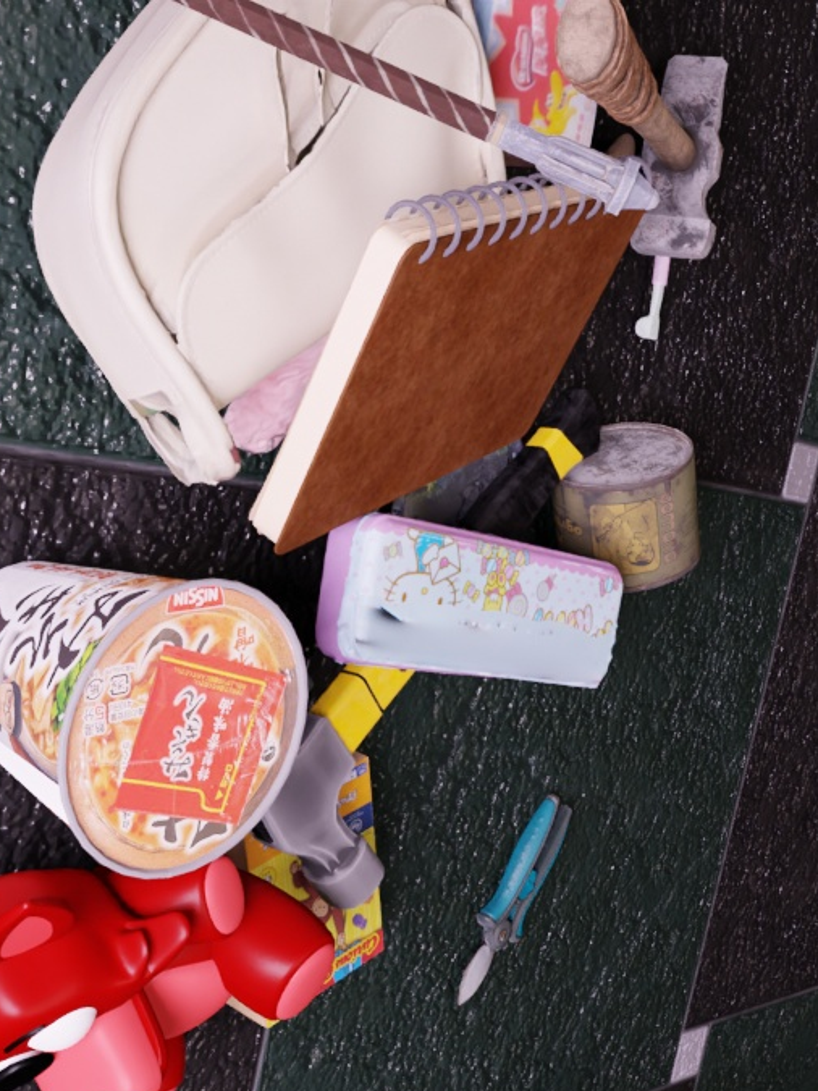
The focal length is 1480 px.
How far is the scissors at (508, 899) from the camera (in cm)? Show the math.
Edges: (558, 797), (460, 1006)
True span across the line of sight: about 15.5 cm
Span in pixels = sqrt((558 - 460)^2 + (1006 - 797)^2) = 231 px
Distance = focal length * true span / span in pixels = 1480 * 15.5 / 231 = 99.3 cm
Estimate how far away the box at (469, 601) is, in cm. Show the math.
Edges: (320, 584), (618, 620)
True span across the line of sight: about 15.7 cm
Span in pixels = sqrt((618 - 320)^2 + (620 - 584)^2) = 300 px
Distance = focal length * true span / span in pixels = 1480 * 15.7 / 300 = 77.5 cm
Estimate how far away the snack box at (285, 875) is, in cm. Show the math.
Edges: (364, 755), (265, 1028)
True span across the line of sight: about 15.8 cm
Span in pixels = sqrt((364 - 265)^2 + (1028 - 755)^2) = 290 px
Distance = focal length * true span / span in pixels = 1480 * 15.8 / 290 = 80.6 cm
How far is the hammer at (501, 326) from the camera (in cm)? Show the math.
Edges: (533, 182), (360, 513)
True span across the line of sight: about 20.3 cm
Span in pixels = sqrt((533 - 360)^2 + (513 - 182)^2) = 373 px
Distance = focal length * true span / span in pixels = 1480 * 20.3 / 373 = 80.5 cm
